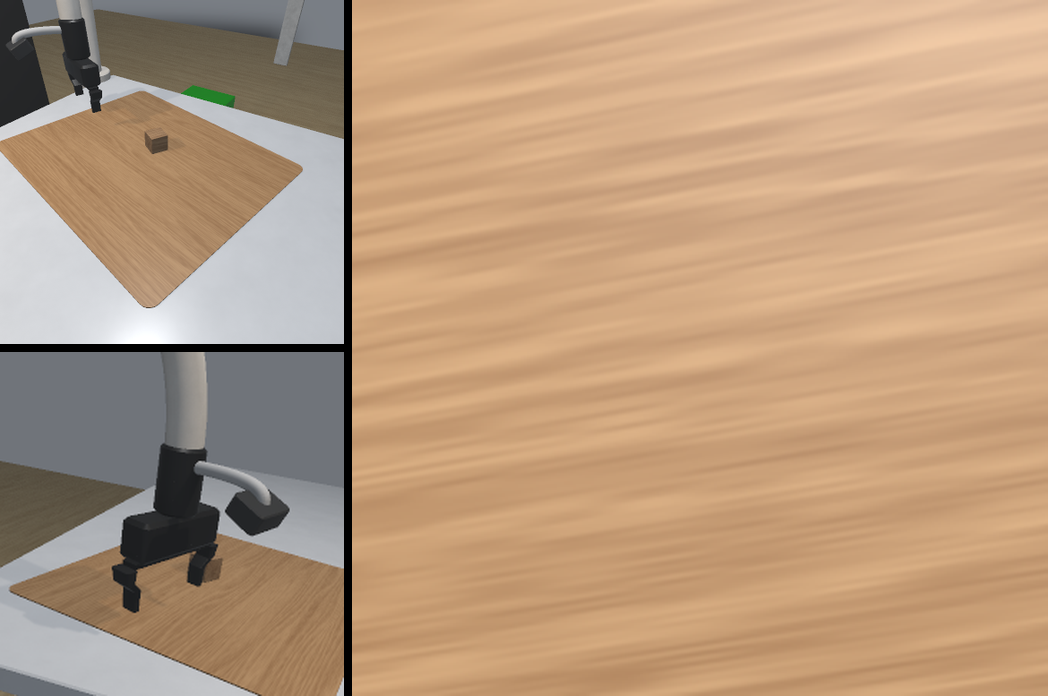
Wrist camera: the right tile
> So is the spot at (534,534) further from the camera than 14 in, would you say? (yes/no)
No.
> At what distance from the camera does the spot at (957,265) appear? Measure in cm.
Its depth is about 16.7 cm.
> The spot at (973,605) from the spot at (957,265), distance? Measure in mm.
I'd say 39 mm.
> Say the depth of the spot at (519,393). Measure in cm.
Looks like 18.1 cm.
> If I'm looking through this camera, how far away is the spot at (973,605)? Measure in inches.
Close to 7.1 in.
